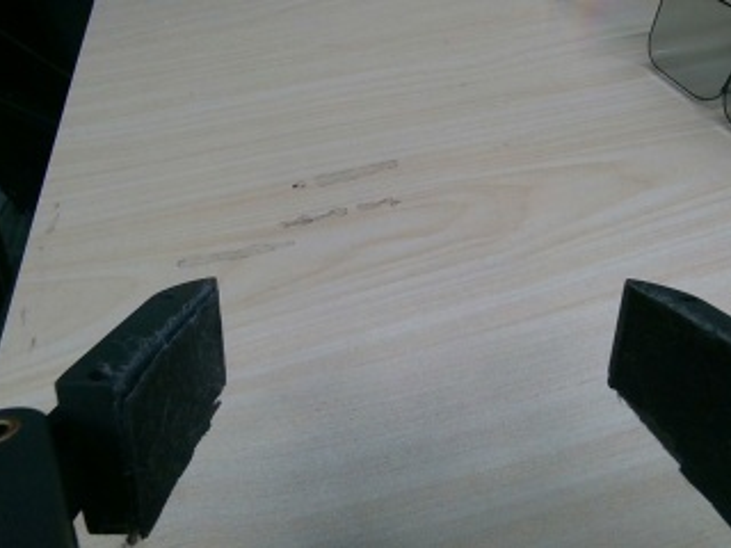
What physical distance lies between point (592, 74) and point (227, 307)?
236mm

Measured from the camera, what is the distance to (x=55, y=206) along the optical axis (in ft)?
0.793

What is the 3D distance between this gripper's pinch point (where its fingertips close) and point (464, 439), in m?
0.062

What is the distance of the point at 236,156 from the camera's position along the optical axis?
0.256 meters

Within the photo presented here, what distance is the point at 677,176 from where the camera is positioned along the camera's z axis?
0.218 metres

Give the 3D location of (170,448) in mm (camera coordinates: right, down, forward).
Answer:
(-31, 27, 78)

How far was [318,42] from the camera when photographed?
327 millimetres

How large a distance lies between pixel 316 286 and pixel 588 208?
0.120 metres

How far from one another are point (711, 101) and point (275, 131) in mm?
228

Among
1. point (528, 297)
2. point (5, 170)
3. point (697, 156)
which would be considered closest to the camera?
point (528, 297)

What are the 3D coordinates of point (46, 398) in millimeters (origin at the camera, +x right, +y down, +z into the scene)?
(-112, 44, 175)

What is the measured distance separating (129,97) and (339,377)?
0.236 meters

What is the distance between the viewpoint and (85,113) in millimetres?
294

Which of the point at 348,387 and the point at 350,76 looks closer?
the point at 348,387

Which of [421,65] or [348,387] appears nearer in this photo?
[348,387]

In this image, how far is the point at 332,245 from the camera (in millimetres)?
210

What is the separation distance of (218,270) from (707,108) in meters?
0.253

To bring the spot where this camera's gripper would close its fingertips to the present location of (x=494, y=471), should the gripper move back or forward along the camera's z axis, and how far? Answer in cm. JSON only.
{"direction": "forward", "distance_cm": 3.3}

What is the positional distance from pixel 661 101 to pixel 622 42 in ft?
0.210

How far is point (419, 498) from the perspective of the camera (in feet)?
0.471

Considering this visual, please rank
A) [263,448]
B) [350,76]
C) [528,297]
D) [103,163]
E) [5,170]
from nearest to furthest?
1. [263,448]
2. [528,297]
3. [103,163]
4. [350,76]
5. [5,170]

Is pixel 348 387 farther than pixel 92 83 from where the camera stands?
No

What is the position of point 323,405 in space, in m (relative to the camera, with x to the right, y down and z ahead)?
(-0.014, 0.044, 0.165)

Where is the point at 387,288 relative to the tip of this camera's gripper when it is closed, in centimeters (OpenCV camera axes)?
(-0.3, -0.2, 8.0)

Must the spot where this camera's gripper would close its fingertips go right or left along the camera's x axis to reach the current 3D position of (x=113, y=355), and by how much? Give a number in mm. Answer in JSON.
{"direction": "left", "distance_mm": 48}

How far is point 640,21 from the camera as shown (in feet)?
1.013

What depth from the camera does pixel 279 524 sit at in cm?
14.3
